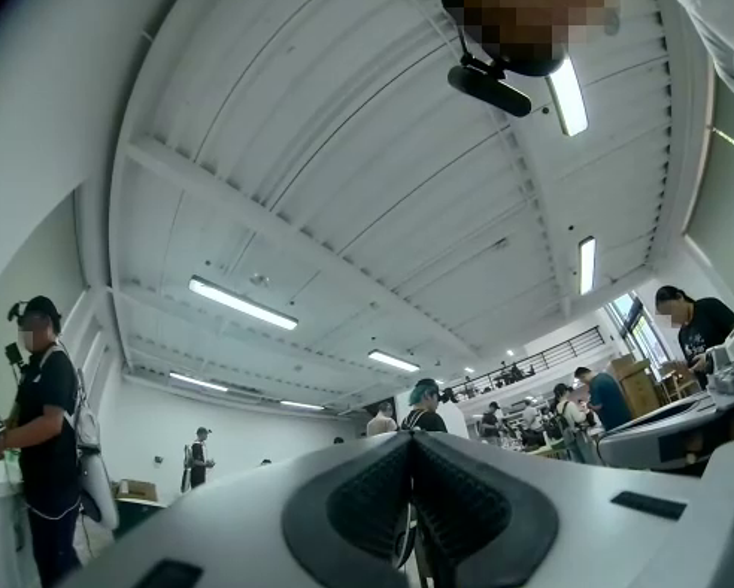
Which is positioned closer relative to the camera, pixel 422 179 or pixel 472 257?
pixel 422 179

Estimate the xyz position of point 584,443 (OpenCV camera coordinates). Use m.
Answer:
(2.473, 1.712, 1.517)

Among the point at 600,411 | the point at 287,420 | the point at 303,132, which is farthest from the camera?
the point at 287,420

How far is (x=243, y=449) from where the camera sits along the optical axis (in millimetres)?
4066

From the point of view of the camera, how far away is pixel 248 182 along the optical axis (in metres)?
1.669

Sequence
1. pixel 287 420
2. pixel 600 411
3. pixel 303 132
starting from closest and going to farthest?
pixel 303 132 < pixel 600 411 < pixel 287 420

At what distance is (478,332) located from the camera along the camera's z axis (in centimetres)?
360.7

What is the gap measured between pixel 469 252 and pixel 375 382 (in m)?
3.860

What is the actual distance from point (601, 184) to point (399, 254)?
229.5 centimetres

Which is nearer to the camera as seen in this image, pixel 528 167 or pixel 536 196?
pixel 528 167

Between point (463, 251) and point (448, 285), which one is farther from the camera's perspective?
point (448, 285)

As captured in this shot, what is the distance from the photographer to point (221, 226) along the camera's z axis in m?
1.926

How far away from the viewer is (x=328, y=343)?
3604 millimetres

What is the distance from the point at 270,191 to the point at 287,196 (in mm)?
136

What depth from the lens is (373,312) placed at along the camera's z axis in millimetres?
3025

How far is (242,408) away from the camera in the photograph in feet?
14.877

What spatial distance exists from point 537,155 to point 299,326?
328.1 cm

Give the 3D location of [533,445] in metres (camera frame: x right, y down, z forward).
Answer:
(2.812, 2.606, 2.698)

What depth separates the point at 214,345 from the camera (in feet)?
11.232

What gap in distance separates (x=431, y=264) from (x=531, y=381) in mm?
4374

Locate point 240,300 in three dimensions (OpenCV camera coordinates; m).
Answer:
(-1.250, 0.044, 2.163)

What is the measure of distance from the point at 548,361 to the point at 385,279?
4.910 meters

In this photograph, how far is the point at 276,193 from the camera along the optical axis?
5.763 feet
